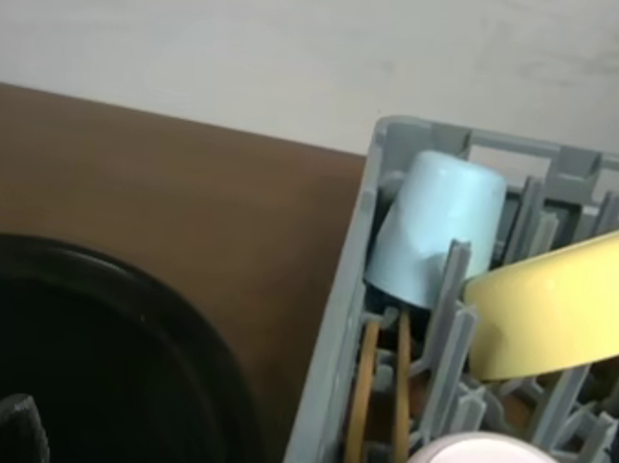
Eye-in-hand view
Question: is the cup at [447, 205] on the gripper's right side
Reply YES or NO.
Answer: YES.

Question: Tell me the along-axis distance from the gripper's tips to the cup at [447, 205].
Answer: 234 millimetres from the fingertips.

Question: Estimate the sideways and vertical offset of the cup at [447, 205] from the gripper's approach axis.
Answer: It's 66 millimetres to the right and 65 millimetres down in the gripper's frame.

